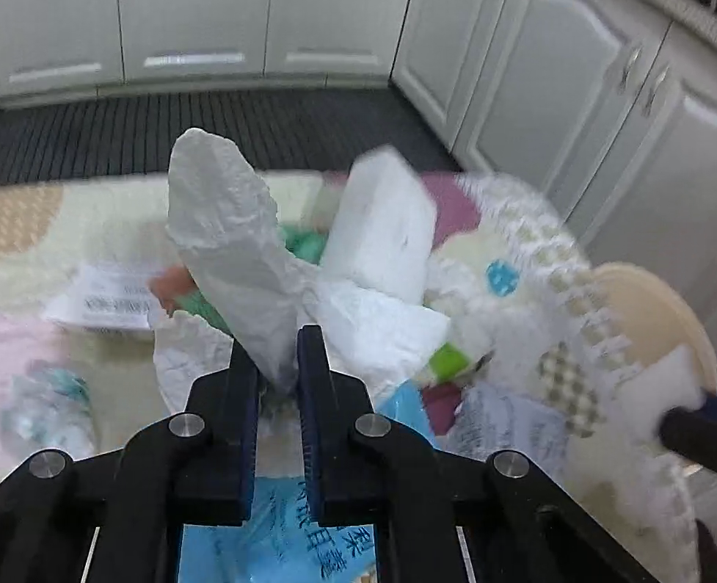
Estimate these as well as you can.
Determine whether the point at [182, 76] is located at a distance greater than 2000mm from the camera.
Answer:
No
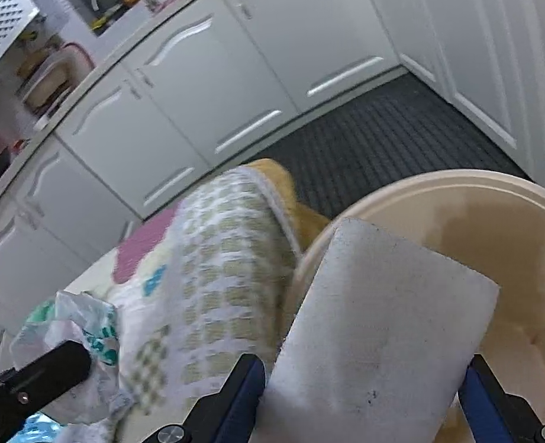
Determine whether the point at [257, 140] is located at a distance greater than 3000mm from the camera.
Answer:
No
